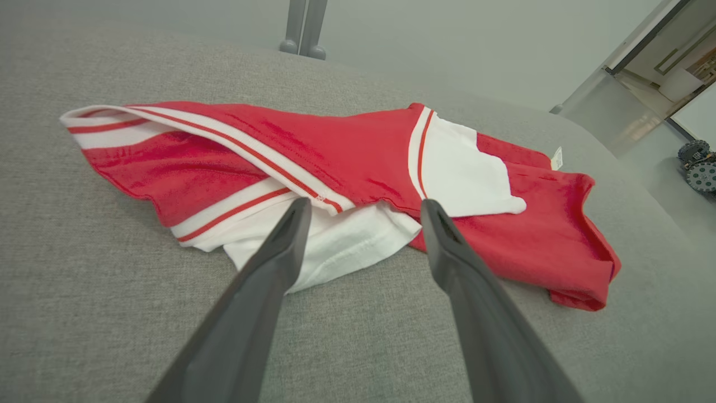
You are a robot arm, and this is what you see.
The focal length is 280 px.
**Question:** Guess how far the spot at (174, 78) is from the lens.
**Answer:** It's 23.8 cm away.

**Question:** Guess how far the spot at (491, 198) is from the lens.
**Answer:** It's 25.2 cm away.

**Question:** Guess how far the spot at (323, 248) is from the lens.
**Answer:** It's 15.5 cm away.

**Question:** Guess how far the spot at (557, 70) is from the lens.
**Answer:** It's 88.4 cm away.

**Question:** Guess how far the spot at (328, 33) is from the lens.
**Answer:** It's 63.3 cm away.

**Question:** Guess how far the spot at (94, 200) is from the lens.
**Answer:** It's 15.5 cm away.

